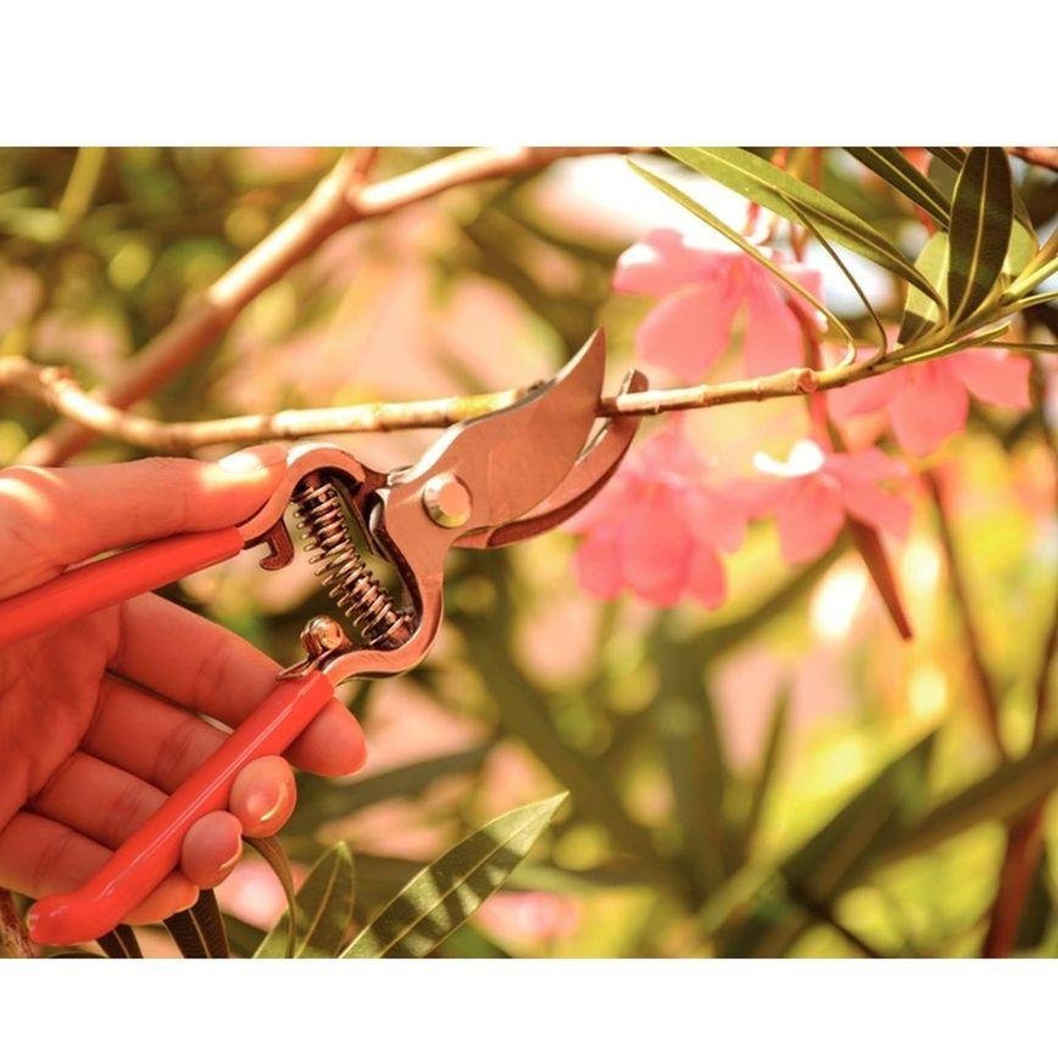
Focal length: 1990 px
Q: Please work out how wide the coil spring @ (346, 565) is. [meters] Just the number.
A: 0.011
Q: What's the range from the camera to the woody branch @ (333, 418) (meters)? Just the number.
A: 0.494
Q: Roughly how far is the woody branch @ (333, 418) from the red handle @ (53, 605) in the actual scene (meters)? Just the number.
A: 0.088
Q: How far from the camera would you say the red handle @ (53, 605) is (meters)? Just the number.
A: 0.448
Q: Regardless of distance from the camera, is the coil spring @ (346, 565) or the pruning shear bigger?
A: pruning shear
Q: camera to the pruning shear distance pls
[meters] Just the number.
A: 0.484
